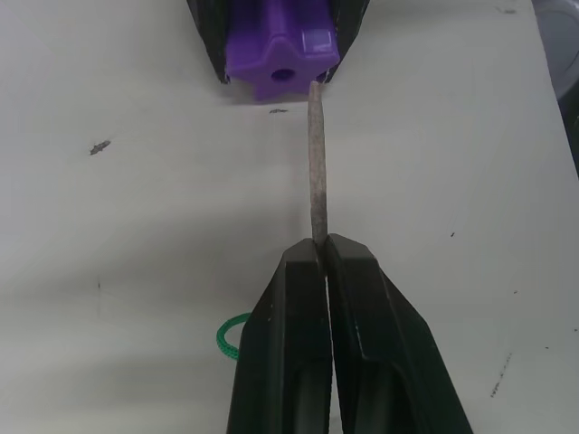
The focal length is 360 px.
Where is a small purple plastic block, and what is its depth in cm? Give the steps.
Position in the image: (282, 44)
Edge pixels: (226, 50), (336, 50)
Apparent size = 336 - 226 = 110 px
True size: about 3.2 cm
Distance from the camera = focal length * true size / apparent size = 360 * 3.2 / 110 = 10.5 cm
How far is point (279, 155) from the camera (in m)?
0.123
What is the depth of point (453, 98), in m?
0.130
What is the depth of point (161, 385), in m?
0.109
